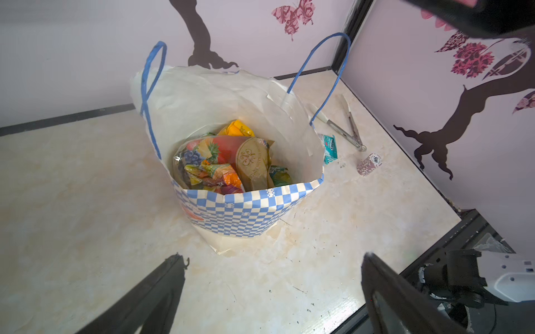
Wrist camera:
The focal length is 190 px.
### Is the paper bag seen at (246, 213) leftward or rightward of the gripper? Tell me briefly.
Left, as far as I can tell.

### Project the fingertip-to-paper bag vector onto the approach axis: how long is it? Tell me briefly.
The paper bag: 14 centimeters.

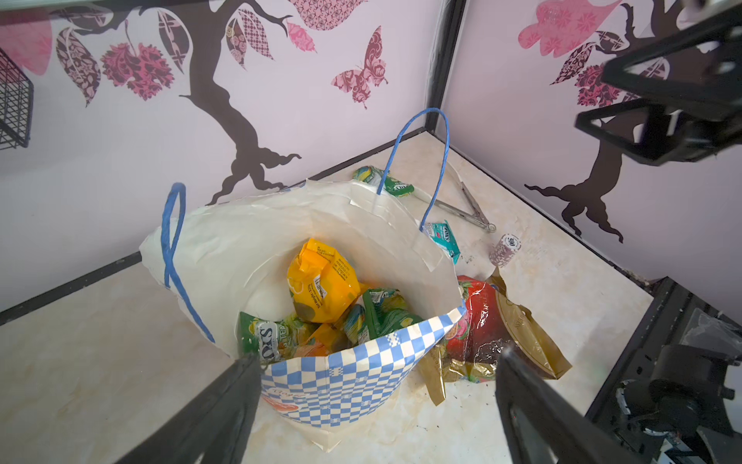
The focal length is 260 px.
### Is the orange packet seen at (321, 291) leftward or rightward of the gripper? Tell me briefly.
Left, as far as I can tell.

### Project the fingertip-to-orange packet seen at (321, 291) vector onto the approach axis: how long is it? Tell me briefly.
The orange packet seen at (321, 291): 27 centimeters.

